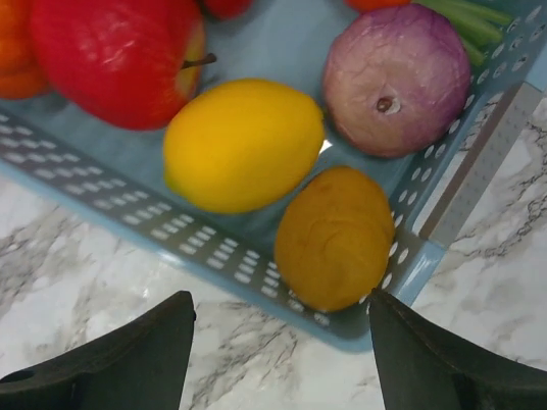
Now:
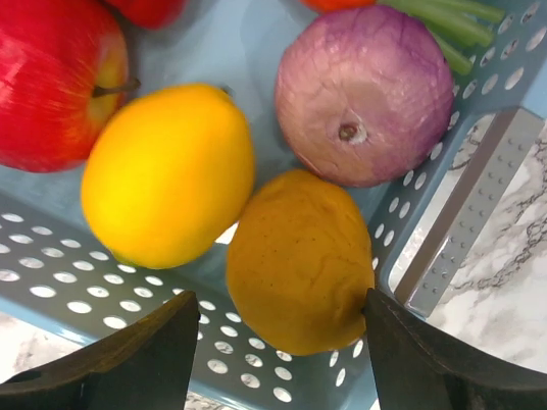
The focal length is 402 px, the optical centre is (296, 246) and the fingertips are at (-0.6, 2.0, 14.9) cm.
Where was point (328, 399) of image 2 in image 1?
[360, 321]
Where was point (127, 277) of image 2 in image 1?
[188, 224]
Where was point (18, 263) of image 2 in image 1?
[109, 199]
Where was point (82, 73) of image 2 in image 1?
[178, 45]
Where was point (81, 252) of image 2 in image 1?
[150, 201]
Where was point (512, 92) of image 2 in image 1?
[518, 72]
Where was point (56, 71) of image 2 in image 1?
[163, 42]
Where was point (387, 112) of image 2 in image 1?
[418, 87]
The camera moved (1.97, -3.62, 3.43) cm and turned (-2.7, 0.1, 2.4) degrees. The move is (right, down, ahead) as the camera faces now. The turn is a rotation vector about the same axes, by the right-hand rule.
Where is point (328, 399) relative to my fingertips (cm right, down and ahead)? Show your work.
In image 1: (360, 321)
Lens distortion: small
Without the rotation = (360, 321) rotated by (2.7, -0.1, -2.4) degrees = (361, 299)
Parallax in y = 299 − 399 = -100 px
Pixels from centre = 299 − 246 = 53 px
Depth = (focal length × move down − pixels from centre × move ahead) ÷ parallax = (402 × (-3.62) − 53 × 3.43) ÷ (-100) = (-1455.24 − 181.79) ÷ (-100) = -1637.03 ÷ (-100) = 16.4 cm
Right of the camera = (x − centre x) × depth ÷ focal length = (328 − 296) × 16.4 ÷ 402 = 1.3 cm
Down from the camera = (y − centre y) × depth ÷ focal length = (399 − 246) × 16.4 ÷ 402 = 6.2 cm
Offset = (right, down, depth) − fingertips = (1.3, 6.2, 16.4) − (-0.6, 2.0, 14.9) = (1.9, 4.2, 1.5) cm
Between the fingers? no
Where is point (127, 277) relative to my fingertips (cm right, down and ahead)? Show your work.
In image 1: (188, 224)
Lens distortion: small
Without the rotation = (188, 224) rotated by (2.7, -0.1, -2.4) degrees = (186, 210)
Parallax in y = 210 − 277 = -67 px
Pixels from centre = 210 − 246 = -36 px
Depth = (focal length × move down − pixels from centre × move ahead) ÷ parallax = (402 × (-3.62) − (-36) × 3.43) ÷ (-67) = (-1455.24 − (-123.48)) ÷ (-67) = -1331.76 ÷ (-67) = 19.9 cm
Right of the camera = (x − centre x) × depth ÷ focal length = (127 − 296) × 19.9 ÷ 402 = -8.4 cm
Down from the camera = (y − centre y) × depth ÷ focal length = (277 − 246) × 19.9 ÷ 402 = 1.5 cm
Offset = (right, down, depth) − fingertips = (-8.4, 1.5, 19.9) − (-0.6, 2.0, 14.9) = (-7.8, -0.5, 5.0) cm
Between the fingers? no
